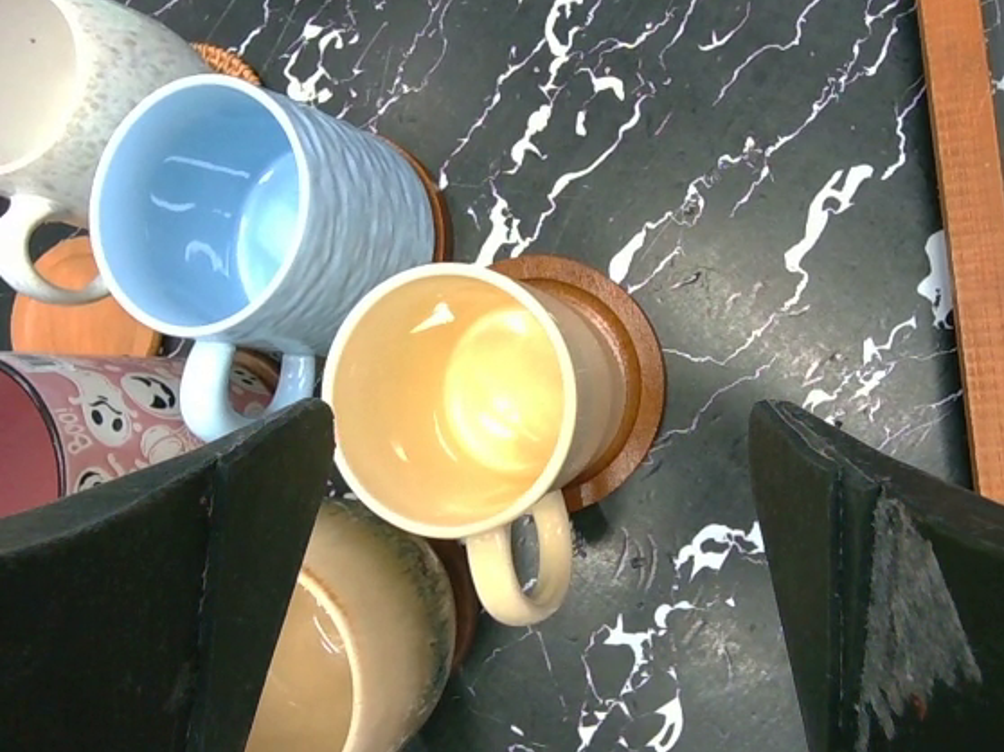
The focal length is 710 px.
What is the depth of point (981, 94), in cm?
25.4
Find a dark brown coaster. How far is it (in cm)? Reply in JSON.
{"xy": [573, 281], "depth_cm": 29.6}
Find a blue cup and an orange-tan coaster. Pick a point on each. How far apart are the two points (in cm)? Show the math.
Blue cup: at (249, 213), depth ≈ 32.1 cm
Orange-tan coaster: at (74, 330), depth ≈ 35.7 cm
Gap in the image plane ≈ 11.9 cm
Depth gap = 35.7 − 32.1 = 3.6 cm
Distance = √(gap in the image plane² + depth gap²) = √(11.9² + 3.6²) = 12.4 cm
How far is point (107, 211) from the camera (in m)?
0.252
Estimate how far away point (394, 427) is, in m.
0.249
